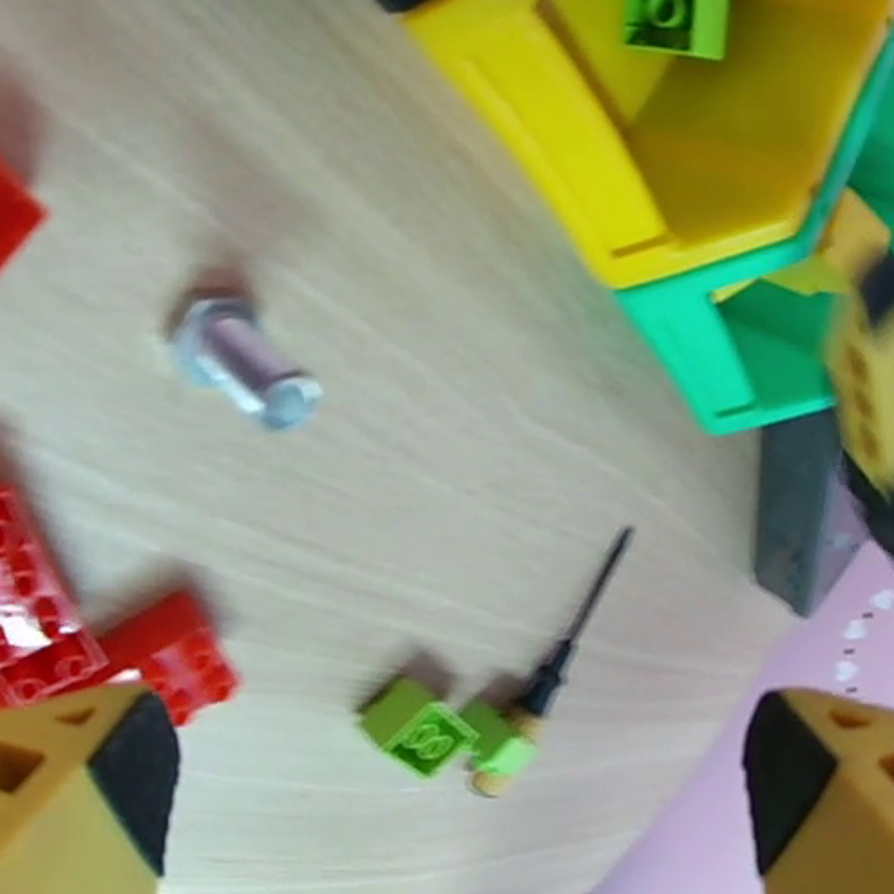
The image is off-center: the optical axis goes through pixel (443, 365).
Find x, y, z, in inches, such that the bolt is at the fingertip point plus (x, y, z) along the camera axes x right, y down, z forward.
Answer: (-2.2, -2.0, 3.3)
